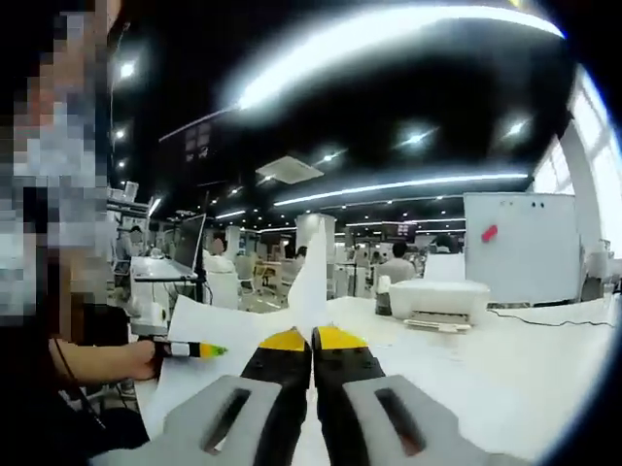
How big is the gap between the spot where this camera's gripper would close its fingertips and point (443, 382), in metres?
0.382

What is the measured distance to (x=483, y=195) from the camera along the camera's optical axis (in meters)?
0.803

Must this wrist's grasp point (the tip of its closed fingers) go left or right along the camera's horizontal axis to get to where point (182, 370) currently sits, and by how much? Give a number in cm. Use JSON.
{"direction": "left", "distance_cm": 27.5}

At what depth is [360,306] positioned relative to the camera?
1.003 metres

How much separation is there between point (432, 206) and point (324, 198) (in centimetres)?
313.8

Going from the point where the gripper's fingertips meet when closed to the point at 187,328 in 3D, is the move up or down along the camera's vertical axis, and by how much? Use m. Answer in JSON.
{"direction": "down", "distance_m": 0.127}

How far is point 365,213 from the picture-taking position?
5405mm

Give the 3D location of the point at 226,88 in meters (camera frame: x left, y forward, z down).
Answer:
(0.973, 1.751, -1.693)

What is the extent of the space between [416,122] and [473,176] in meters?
1.972

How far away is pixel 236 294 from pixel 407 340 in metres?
1.913

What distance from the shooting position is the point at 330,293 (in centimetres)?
321.7

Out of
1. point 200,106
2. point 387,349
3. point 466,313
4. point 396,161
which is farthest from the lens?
point 396,161

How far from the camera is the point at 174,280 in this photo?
2.011 feet

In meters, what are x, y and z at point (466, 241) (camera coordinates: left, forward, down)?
(-0.818, 0.852, 0.028)

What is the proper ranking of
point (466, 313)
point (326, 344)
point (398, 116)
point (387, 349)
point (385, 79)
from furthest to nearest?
point (398, 116), point (385, 79), point (466, 313), point (387, 349), point (326, 344)

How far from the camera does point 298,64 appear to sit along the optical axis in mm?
1352

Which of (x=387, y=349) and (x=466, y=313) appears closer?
(x=387, y=349)

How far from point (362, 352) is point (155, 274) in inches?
33.23

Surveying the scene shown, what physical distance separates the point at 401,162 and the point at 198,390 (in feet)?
13.247

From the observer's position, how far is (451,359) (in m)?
0.351

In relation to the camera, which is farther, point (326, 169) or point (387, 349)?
point (326, 169)

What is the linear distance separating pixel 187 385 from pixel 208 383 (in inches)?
1.71

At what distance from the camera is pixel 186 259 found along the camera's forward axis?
76.6cm

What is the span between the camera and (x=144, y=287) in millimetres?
820

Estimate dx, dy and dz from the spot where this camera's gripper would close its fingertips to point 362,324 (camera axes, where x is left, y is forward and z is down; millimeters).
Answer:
(-182, 577, 280)

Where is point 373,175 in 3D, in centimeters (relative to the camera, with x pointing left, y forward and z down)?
(-128.9, 399.7, -126.6)

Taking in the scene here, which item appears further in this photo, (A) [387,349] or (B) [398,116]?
(B) [398,116]
